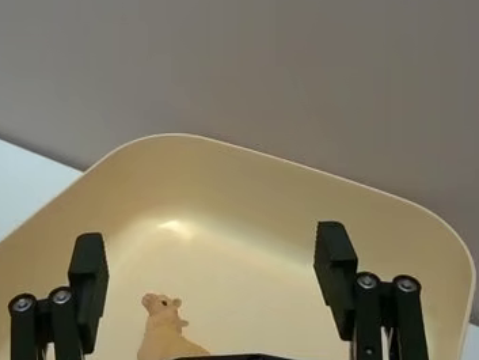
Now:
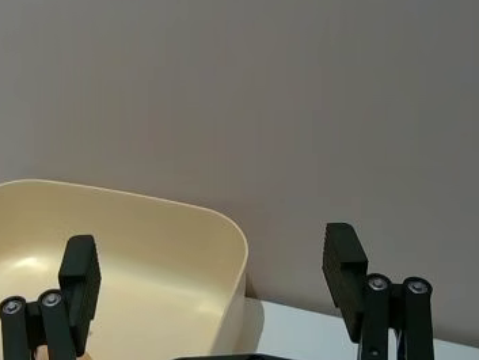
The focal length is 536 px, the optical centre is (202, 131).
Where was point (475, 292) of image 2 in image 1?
out of view
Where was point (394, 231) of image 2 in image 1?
out of view
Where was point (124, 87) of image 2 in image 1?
[316, 37]
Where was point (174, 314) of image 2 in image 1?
hidden
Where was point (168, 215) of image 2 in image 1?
[348, 197]
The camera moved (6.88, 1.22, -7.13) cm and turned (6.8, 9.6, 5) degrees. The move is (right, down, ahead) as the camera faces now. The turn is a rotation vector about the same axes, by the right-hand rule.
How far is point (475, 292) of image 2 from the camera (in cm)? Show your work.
Match in image 1: out of view, so can't triangulate
Estimated depth ≈ 38.3 cm
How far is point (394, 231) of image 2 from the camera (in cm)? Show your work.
Match in image 1: out of view, so can't triangulate
Estimated depth ≈ 38.1 cm
